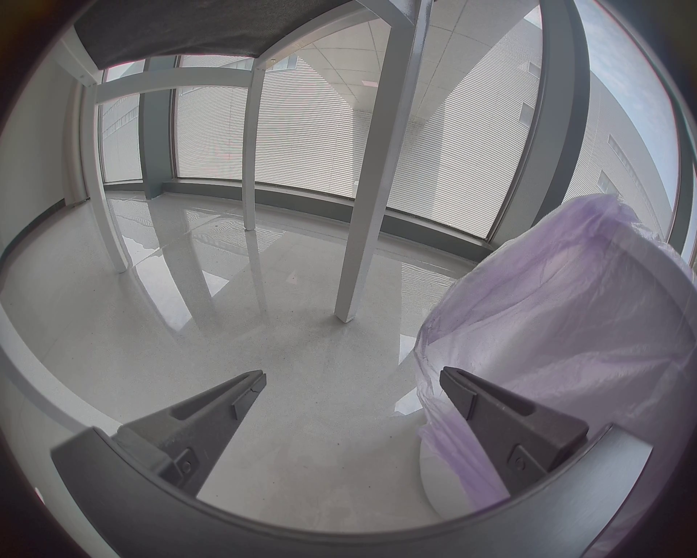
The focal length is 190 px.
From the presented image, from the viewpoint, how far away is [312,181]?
59.6 centimetres

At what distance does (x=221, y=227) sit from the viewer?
447mm

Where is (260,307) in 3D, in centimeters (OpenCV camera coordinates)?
(-13.5, 4.1, 27.0)

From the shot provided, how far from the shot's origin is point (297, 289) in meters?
0.316

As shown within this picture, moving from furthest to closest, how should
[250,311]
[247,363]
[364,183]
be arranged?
[250,311] > [247,363] > [364,183]

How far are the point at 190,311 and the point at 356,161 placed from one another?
1.908 ft

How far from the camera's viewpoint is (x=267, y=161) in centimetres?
57.9

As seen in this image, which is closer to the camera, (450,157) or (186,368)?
(186,368)

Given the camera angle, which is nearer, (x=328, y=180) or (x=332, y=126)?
(x=332, y=126)

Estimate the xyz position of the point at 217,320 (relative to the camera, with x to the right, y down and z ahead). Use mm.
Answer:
(-189, 58, 234)

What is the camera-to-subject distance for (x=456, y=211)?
0.542 metres

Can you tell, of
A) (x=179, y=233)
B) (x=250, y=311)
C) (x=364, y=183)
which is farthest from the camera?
(x=179, y=233)

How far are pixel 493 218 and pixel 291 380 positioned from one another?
0.717m

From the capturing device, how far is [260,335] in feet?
0.767

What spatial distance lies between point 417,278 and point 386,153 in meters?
0.315

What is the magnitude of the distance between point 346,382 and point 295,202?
21.41 inches

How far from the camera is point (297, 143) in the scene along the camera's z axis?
1.732ft

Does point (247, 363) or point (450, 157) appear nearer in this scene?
point (247, 363)

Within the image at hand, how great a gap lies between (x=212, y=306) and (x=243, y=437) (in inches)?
7.59

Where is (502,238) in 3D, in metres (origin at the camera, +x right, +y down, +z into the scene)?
(0.483, -0.133, 0.479)

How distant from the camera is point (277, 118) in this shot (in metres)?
0.484

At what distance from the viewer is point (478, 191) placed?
1.596ft

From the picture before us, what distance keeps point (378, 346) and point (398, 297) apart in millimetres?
123
